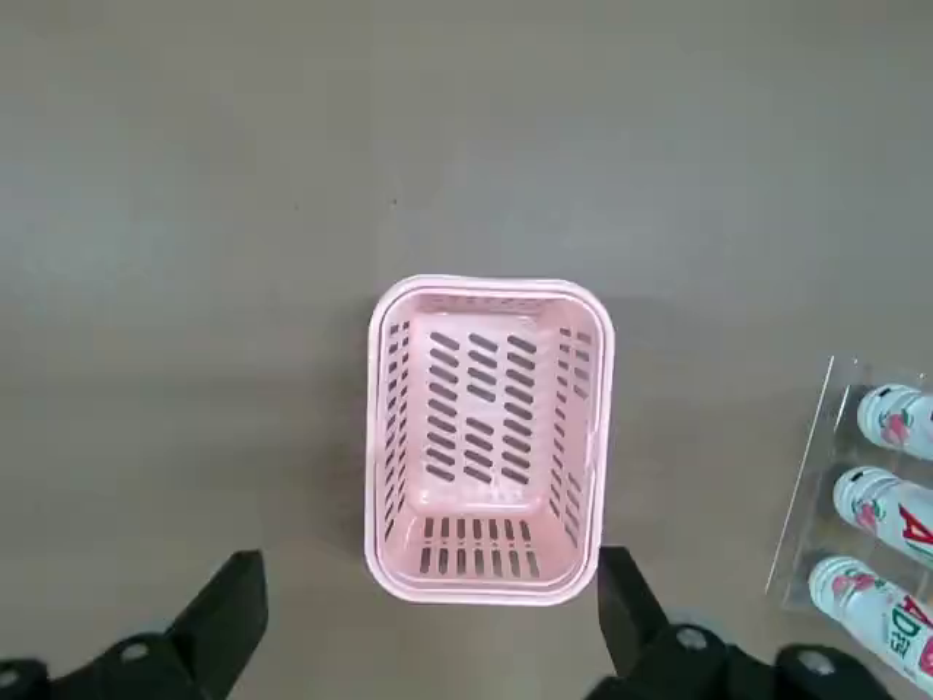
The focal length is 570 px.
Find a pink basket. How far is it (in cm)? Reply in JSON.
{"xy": [490, 371], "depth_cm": 61.2}
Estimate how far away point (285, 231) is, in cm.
59.4
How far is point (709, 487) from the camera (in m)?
0.633
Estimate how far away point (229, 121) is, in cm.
58.1
